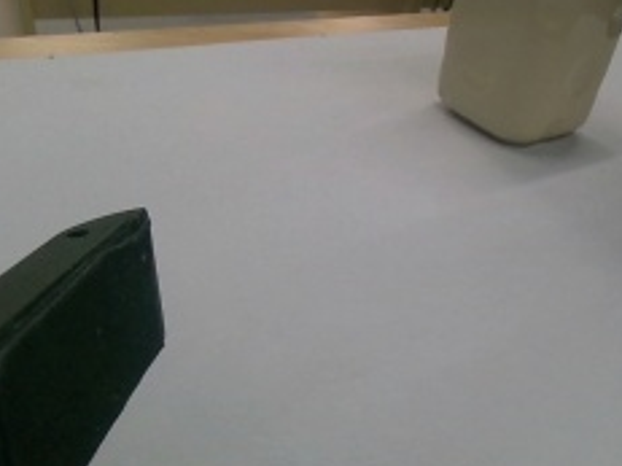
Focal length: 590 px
straight-line distance the surface at (x=297, y=386) to the surface at (x=157, y=402):
0.041 metres.
viewer distance to the surface at (x=386, y=373):
0.195 metres.
cup position in the image:
(x=537, y=30)
